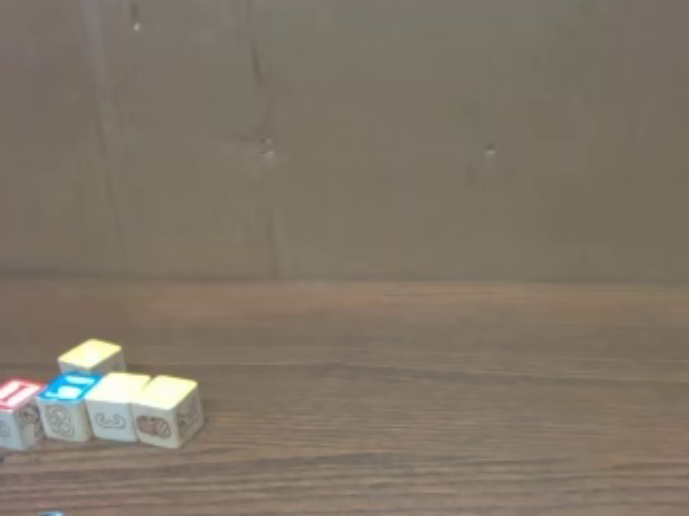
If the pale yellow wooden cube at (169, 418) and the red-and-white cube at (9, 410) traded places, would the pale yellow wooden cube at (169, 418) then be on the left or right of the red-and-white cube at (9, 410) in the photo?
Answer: left
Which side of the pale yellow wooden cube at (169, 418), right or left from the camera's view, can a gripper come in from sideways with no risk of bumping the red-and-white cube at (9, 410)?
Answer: right
